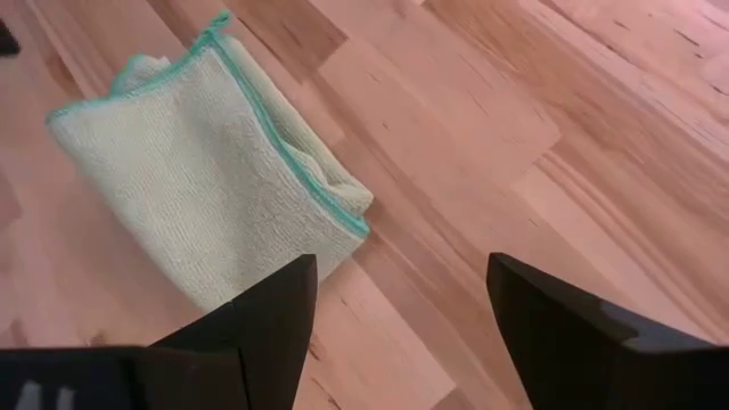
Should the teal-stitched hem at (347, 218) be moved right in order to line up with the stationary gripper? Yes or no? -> Yes
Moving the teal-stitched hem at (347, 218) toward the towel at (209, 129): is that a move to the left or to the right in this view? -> left
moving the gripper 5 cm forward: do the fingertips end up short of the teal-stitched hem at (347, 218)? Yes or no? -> Yes
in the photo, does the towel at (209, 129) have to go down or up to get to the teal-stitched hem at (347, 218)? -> down
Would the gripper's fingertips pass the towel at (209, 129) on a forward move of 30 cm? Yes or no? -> Yes
